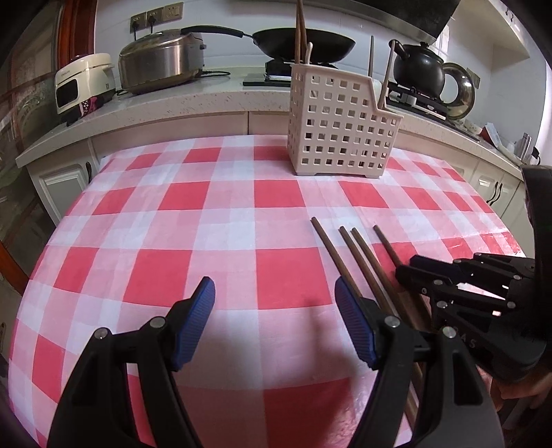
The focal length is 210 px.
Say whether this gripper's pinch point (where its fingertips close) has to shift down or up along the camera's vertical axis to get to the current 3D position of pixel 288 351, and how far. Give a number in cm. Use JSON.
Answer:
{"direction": "down", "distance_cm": 4.6}

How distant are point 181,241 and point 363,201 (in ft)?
0.69

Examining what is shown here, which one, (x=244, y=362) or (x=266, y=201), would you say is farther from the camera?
(x=266, y=201)

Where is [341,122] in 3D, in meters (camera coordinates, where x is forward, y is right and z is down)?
(0.229, 0.081, -0.127)

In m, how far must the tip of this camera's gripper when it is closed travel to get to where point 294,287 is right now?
0.03

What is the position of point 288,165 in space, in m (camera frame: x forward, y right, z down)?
(0.300, 0.019, -0.089)

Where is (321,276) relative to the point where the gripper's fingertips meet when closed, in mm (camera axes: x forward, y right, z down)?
(36, 37, 5)

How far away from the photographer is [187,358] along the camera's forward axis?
2.72 inches

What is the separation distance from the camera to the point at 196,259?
0.17m

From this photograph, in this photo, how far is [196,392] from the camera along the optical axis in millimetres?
95

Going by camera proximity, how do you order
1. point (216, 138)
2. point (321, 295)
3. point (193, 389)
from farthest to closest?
point (216, 138)
point (321, 295)
point (193, 389)

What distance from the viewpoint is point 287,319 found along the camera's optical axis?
0.14 m

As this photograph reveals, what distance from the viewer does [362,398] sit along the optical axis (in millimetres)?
95

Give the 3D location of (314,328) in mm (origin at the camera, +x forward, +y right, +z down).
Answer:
(134, 27, 71)

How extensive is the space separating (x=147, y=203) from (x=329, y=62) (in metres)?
0.59

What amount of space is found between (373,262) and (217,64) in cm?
94.9

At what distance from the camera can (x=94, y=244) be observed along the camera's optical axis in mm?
170

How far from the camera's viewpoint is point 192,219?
8.15 inches

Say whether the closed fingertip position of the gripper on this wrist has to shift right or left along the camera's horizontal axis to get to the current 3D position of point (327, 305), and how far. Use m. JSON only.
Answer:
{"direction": "right", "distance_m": 0.039}

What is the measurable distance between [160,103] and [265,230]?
1.024ft

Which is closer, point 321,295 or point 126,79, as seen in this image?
point 321,295

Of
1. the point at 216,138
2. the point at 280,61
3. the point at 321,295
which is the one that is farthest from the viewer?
the point at 280,61

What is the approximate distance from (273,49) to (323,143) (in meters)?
0.42

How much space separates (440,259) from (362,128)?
0.19m

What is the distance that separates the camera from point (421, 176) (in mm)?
328

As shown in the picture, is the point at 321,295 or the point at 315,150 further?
the point at 315,150

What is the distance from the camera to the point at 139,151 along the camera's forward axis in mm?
338
